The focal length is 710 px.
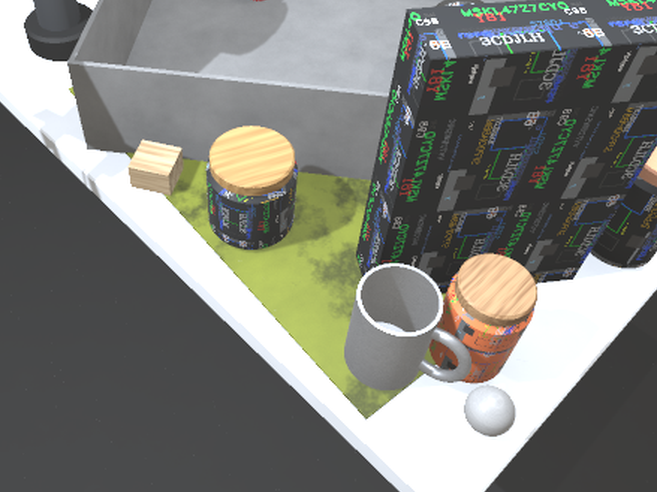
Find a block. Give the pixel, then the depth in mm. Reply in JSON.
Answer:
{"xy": [156, 168], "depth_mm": 709}

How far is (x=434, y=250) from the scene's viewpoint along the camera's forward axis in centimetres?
62.6

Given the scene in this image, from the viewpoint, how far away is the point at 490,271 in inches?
22.63

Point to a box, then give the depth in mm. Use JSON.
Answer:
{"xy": [526, 126], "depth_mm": 520}

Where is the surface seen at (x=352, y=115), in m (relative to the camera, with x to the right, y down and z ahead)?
(0.023, -0.128, 0.697)

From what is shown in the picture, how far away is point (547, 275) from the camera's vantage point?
69.8 centimetres

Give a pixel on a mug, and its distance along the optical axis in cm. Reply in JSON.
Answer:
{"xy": [404, 311], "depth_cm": 63.5}

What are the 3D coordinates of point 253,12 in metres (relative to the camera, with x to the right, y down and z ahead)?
(-0.100, -0.314, 0.932)

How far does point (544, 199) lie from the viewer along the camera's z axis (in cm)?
59.7

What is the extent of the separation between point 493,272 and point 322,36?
1.531ft

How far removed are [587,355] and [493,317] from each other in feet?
0.534

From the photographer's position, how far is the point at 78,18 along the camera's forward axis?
2.751 ft

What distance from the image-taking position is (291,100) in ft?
2.251

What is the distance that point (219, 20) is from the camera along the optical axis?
0.917 m

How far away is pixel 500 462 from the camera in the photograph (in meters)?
0.599

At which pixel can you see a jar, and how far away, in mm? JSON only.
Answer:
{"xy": [485, 314], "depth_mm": 552}
